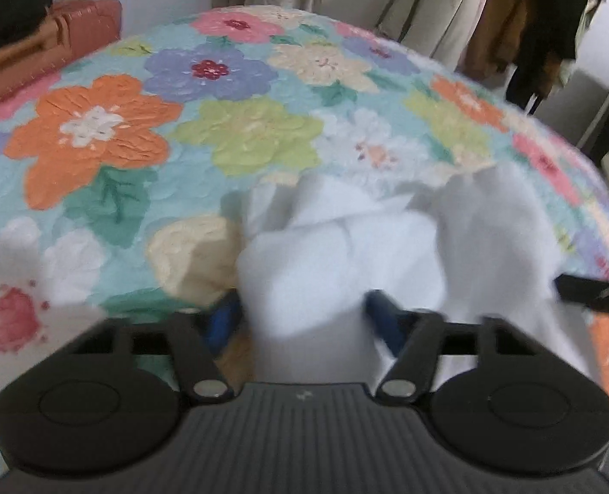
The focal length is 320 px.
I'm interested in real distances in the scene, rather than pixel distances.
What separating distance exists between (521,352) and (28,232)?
24.8cm

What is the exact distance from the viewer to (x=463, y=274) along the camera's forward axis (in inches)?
6.94

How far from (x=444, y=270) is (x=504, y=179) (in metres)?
0.083

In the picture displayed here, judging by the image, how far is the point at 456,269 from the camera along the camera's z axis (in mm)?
179

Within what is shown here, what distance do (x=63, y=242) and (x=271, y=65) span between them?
31.7cm

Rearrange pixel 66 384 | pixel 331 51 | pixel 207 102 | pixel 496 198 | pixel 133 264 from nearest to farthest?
pixel 66 384, pixel 133 264, pixel 496 198, pixel 207 102, pixel 331 51

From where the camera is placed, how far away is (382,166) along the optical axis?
0.273m

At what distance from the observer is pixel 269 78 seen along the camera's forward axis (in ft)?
1.070

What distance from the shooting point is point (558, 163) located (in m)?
0.451

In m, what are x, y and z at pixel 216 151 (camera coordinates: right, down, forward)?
(-0.066, -0.071, 0.229)

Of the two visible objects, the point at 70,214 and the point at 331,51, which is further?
the point at 331,51

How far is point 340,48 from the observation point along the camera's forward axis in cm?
45.0

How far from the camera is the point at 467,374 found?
64 millimetres

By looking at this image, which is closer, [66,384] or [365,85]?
[66,384]

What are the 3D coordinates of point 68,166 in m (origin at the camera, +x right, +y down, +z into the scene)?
(-0.172, -0.055, 0.182)

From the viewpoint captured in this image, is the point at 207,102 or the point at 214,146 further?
the point at 207,102

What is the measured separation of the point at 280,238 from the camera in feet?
0.462

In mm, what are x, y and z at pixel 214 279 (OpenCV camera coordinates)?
(-48, 17, 168)

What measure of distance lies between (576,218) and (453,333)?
430 mm

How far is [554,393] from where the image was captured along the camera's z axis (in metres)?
0.050

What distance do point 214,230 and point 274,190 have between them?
0.044m

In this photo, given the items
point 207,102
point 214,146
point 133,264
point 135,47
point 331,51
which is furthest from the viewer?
point 331,51

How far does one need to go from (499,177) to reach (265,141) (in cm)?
18.3
